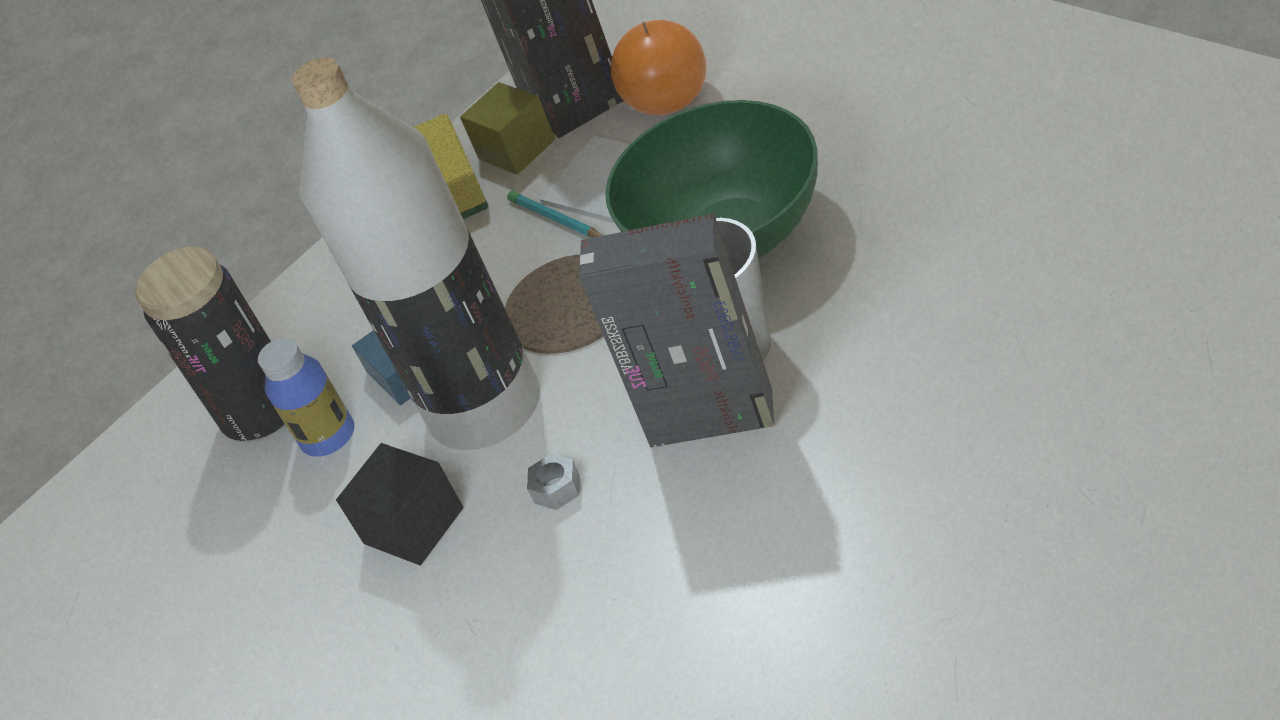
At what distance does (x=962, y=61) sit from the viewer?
141.5 centimetres

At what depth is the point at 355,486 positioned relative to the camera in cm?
120.3

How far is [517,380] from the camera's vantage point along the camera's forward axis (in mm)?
1255

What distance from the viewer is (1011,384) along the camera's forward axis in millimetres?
1176

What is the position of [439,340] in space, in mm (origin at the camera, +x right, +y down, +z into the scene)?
(-135, -13, 1192)

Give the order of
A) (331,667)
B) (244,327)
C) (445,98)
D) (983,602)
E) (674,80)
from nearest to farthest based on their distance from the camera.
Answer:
(983,602)
(331,667)
(244,327)
(674,80)
(445,98)

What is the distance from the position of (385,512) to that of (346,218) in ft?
0.663

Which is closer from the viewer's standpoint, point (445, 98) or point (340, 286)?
point (340, 286)

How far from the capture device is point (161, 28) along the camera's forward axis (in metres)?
3.207

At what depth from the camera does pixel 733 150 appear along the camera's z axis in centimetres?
137.8

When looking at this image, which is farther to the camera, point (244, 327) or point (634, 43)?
point (634, 43)

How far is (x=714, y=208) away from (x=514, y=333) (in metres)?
0.211

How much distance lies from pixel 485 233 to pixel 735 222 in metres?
0.289

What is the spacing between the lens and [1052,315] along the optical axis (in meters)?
1.208

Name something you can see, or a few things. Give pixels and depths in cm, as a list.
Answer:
- jar (210,338): 125.9 cm

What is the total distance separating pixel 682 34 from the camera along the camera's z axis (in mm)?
1433

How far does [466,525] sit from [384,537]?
57mm

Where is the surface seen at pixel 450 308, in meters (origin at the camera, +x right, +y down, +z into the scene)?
(-0.126, -0.034, 1.179)
